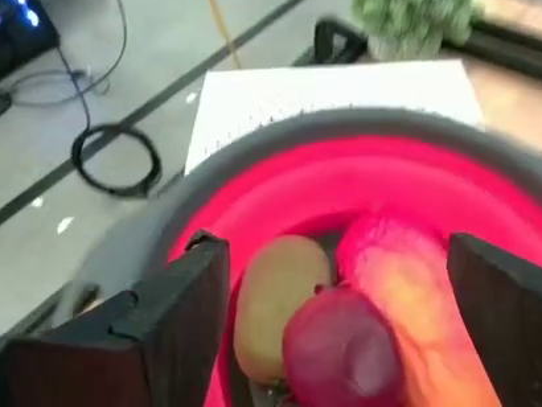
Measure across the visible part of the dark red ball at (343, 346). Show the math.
Real size ≈ 4.0 cm
Edges: (283, 346), (397, 346)
Size in the image = 397 − 283 = 114 px
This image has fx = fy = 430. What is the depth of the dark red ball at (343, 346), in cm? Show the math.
Distance = focal length × real size ÷ size in the image = 430 × 4.0 ÷ 114 = 15.1 cm
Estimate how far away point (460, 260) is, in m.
0.099
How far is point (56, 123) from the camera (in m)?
1.774
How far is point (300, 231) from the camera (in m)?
0.226
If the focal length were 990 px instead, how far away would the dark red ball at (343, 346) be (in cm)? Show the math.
Distance = focal length × real size ÷ size in the image = 990 × 4.0 ÷ 114 = 34.7 cm
